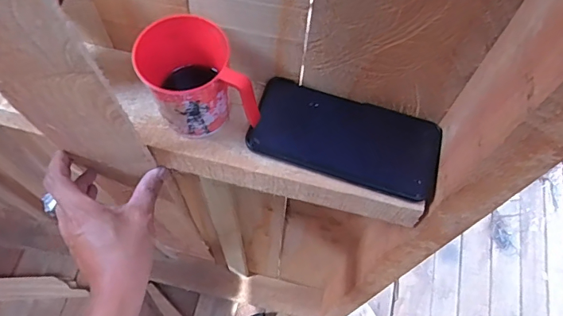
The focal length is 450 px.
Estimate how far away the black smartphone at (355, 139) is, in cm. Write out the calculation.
Edges: (258, 110), (438, 163)
Actual span parallel to the image plane ≈ 16.5 cm
Span in pixels = √((438 - 258)² + (163 - 110)²) = 188 px
Distance = focal length · actual span / span in pixels = 450 · 16.5 / 188 = 39.5 cm
